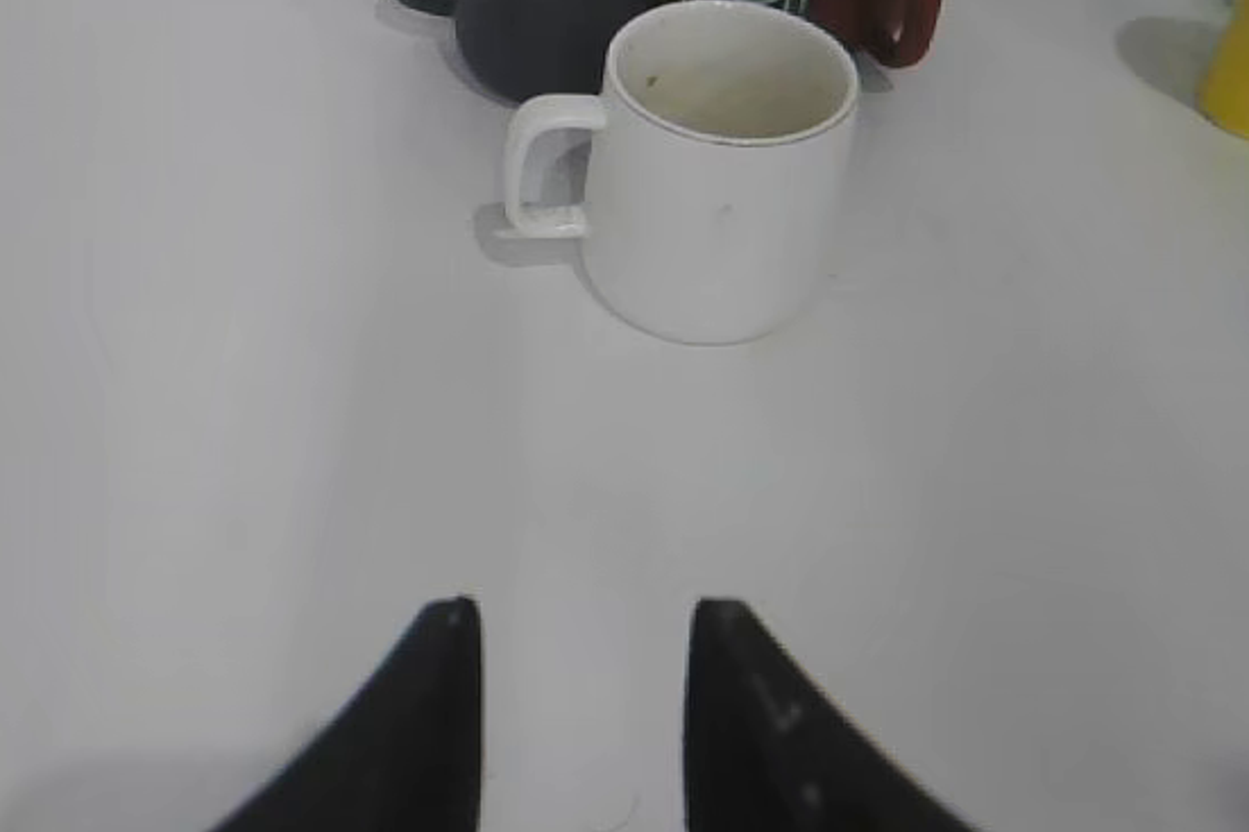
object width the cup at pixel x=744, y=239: 11.1 cm
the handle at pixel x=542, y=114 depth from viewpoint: 36.5 cm
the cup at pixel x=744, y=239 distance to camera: 36.0 cm
